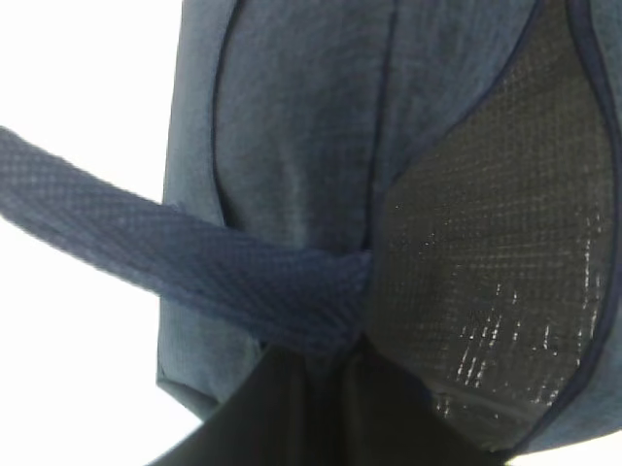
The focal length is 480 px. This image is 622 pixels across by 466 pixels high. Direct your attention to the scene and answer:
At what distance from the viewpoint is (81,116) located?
315 mm

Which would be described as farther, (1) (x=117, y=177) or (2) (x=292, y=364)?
(1) (x=117, y=177)

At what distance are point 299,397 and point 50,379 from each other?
28.1cm

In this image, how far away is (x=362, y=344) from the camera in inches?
3.84

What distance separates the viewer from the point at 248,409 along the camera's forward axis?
0.247 feet

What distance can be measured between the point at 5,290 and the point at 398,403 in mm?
305

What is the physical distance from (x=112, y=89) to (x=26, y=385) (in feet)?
0.639

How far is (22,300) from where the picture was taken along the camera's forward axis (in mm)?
302

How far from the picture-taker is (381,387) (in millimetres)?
82

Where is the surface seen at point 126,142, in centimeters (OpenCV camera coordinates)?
(-12.1, -4.9, 31.5)

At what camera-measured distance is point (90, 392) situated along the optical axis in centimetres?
30.0

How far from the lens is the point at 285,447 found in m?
0.064

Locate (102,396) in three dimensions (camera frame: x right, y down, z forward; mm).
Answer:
(-130, 112, 300)

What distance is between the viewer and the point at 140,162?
317 millimetres

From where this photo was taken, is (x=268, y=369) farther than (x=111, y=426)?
No

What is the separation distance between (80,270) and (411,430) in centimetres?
28.7
